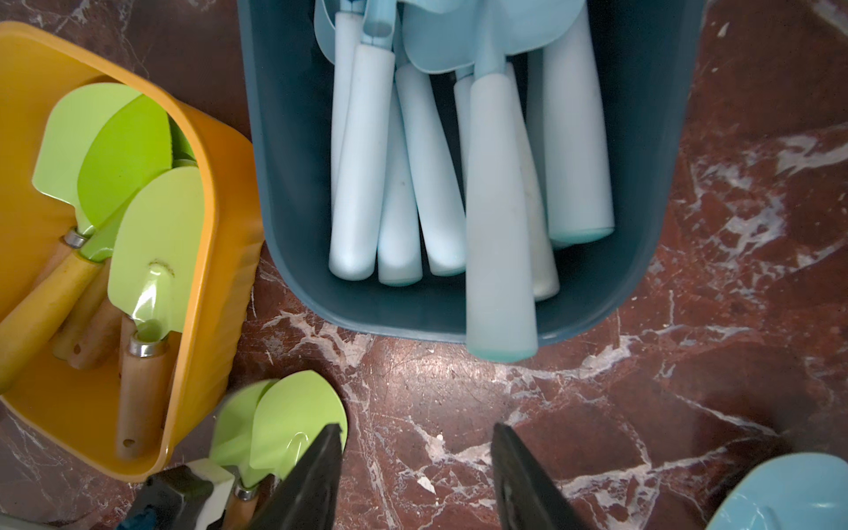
Hit the dark blue box at x=284, y=183 sideways toward the nearest side edge of the frame. Which way is that, right or left?
A: left
B: right
A
Measuring sideways from the yellow box at x=234, y=256, which edge of the frame, left or right, could a ruler reach only in the longest distance?
A: left
B: right
B
Is the strip of image to the left of the yellow box at x=234, y=256 narrower than the strip to its right?
A: yes
B: no
A
